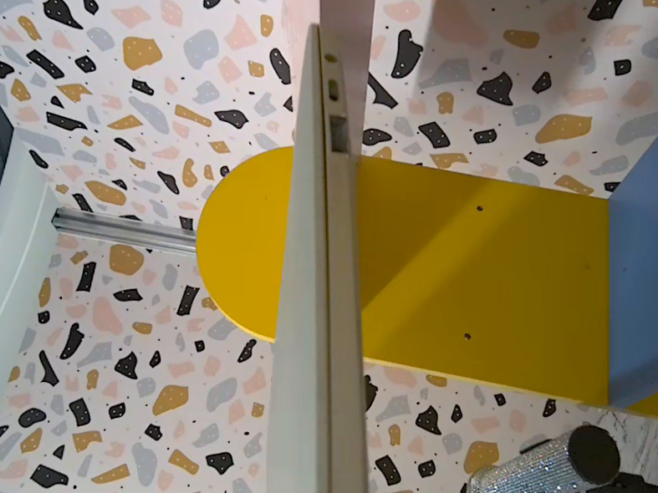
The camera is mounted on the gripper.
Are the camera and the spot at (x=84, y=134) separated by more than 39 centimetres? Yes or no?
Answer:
Yes
